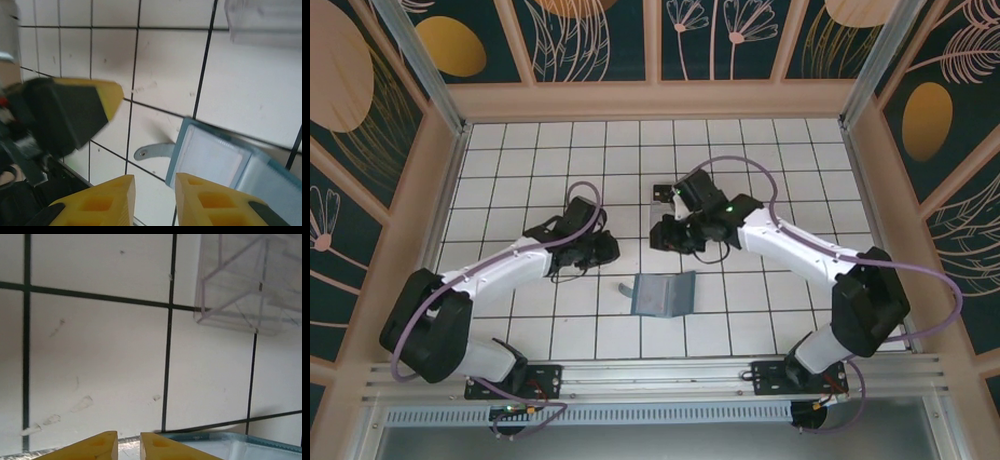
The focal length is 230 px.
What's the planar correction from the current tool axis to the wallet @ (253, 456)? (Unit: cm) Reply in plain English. That's 11 centimetres to the right and 10 centimetres down.
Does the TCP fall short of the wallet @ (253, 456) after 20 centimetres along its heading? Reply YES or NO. NO
